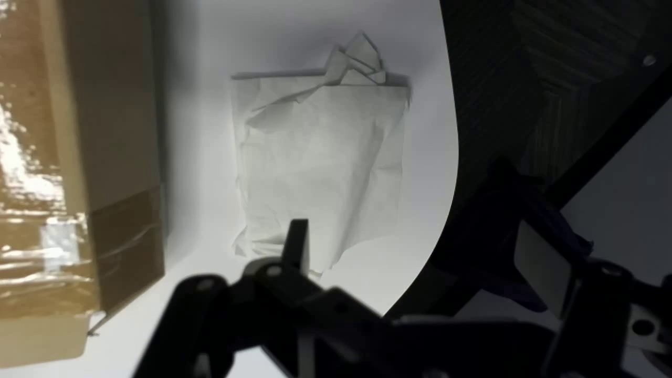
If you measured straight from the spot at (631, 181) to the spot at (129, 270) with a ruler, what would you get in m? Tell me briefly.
1.441 m or so.
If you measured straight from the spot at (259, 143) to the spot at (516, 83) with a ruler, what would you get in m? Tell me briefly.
1.142 m or so.
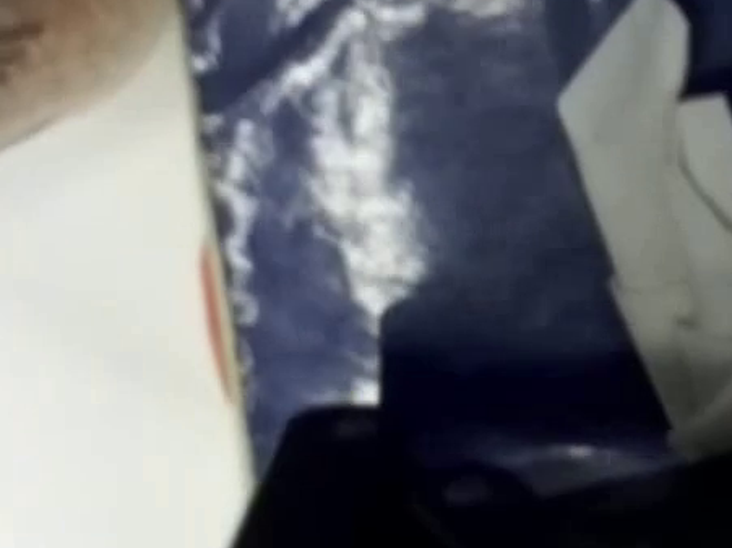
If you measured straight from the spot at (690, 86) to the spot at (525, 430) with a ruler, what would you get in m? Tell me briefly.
0.047 m or so.
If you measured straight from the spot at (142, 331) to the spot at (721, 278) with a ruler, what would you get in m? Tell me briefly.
0.111 m or so.
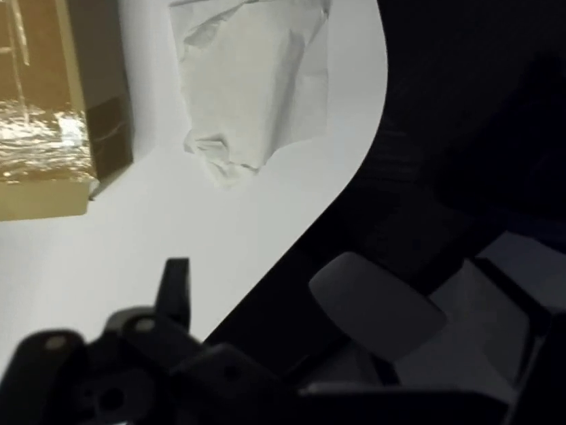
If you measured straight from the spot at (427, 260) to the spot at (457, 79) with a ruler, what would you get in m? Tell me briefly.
0.582 m or so.
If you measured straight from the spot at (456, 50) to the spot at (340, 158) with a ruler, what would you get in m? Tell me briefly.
0.919 m or so.
